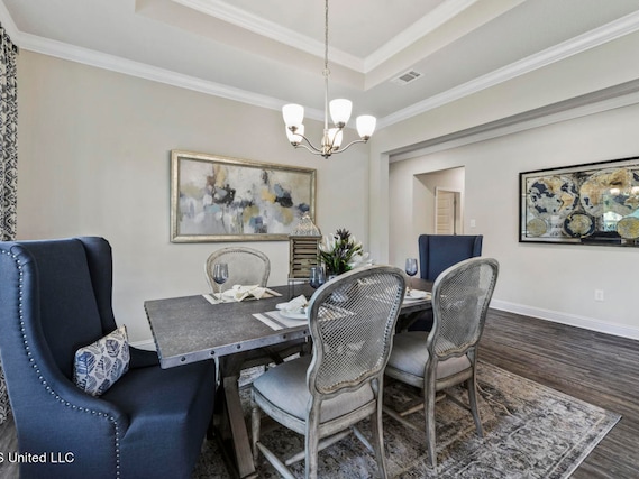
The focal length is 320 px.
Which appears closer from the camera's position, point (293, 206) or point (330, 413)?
point (330, 413)

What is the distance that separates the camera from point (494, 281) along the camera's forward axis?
165cm

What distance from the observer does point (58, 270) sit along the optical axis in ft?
4.61

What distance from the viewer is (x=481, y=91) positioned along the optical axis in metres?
3.25

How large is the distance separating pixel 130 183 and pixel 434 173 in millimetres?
5348

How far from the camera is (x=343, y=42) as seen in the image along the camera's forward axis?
3.04m

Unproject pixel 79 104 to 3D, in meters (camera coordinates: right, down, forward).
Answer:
(-2.09, -1.17, 2.86)

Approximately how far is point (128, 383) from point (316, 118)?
3571 millimetres

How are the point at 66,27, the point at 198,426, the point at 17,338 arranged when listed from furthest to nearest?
the point at 66,27 → the point at 198,426 → the point at 17,338

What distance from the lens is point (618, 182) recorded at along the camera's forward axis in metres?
3.44

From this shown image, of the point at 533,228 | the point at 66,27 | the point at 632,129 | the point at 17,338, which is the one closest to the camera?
the point at 17,338

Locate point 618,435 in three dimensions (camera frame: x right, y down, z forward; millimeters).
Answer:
(1733, 1139, 1775)

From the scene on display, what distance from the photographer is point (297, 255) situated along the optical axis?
6.64 ft

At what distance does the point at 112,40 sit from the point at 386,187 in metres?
3.42

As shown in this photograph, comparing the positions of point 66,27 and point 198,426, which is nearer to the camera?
point 198,426

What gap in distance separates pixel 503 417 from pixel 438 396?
40 centimetres

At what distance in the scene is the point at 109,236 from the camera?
2991 mm

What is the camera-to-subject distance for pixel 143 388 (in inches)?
55.9

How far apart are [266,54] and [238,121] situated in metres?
0.90

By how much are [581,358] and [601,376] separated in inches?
15.1

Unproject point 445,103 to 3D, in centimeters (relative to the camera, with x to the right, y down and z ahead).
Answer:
(145, -156, 361)

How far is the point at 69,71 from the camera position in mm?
2825
